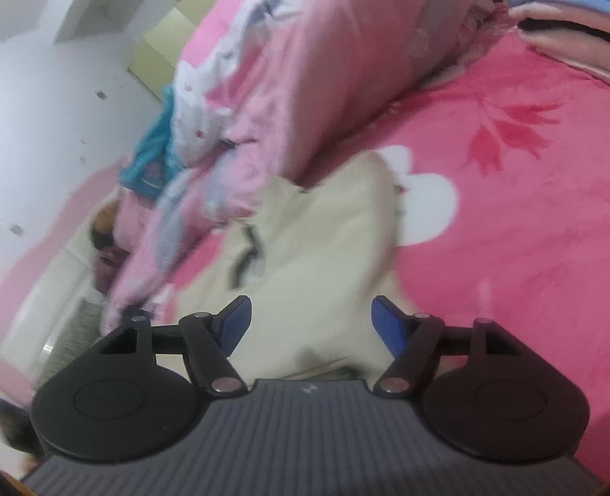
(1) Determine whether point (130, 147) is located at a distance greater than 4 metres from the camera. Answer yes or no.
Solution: No.
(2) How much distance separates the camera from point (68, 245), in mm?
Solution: 1017 millimetres.
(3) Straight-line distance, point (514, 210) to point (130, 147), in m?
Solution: 2.074 metres.
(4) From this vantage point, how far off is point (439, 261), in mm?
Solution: 197 millimetres.
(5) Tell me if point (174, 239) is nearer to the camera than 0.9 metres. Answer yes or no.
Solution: Yes.
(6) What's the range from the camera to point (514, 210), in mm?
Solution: 171 millimetres.
